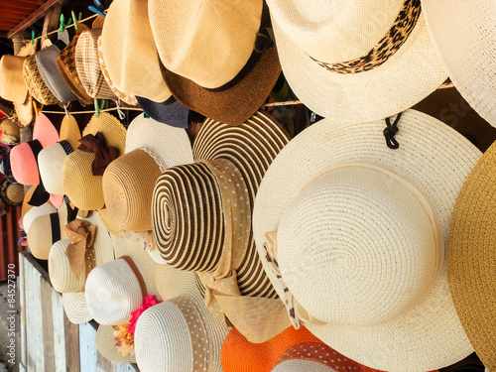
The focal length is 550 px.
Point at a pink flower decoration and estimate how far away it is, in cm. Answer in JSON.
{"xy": [140, 310], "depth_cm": 120.9}
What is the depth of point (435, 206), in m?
0.687
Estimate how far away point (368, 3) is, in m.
0.611
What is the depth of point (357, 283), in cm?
65.9
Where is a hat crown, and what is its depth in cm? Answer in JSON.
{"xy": [360, 245], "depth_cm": 65.3}
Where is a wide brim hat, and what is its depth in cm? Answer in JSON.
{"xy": [142, 171], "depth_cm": 105.9}
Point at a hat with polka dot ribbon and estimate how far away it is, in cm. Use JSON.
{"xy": [221, 220], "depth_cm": 86.5}
